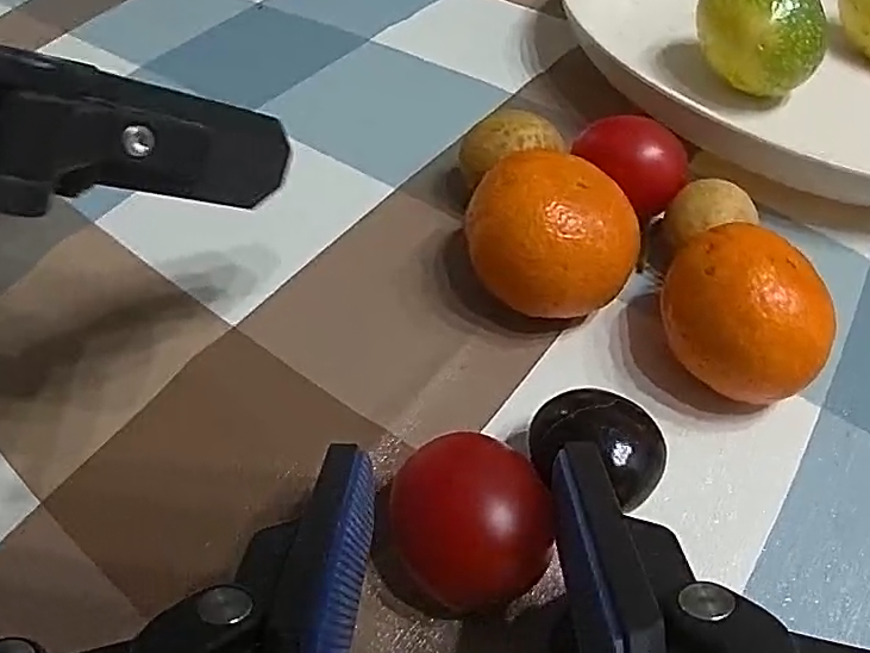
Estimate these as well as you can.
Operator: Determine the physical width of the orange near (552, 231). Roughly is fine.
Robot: 4cm.
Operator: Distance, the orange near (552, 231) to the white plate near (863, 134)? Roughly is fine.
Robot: 16cm.
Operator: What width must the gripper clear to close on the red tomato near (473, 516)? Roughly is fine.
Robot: 3cm.
